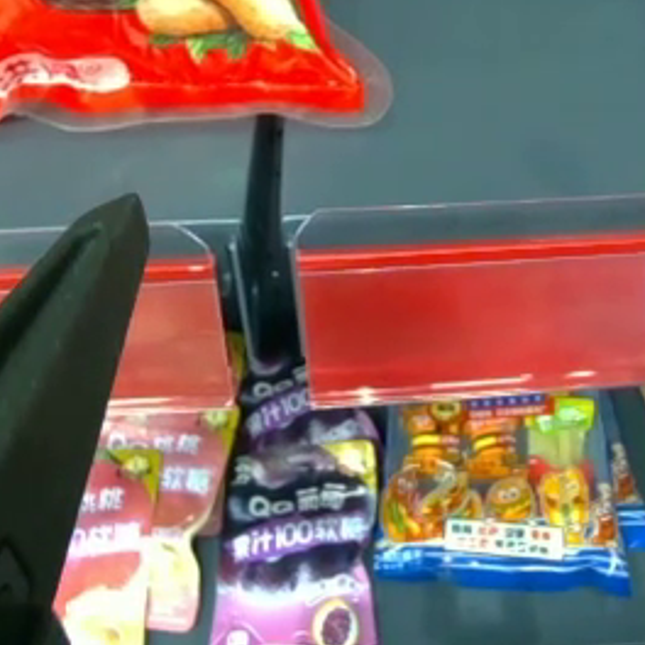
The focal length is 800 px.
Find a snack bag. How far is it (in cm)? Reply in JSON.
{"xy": [497, 519], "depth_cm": 54.8}
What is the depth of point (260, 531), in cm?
54.0
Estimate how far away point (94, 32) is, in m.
0.219
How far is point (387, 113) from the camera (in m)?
0.231
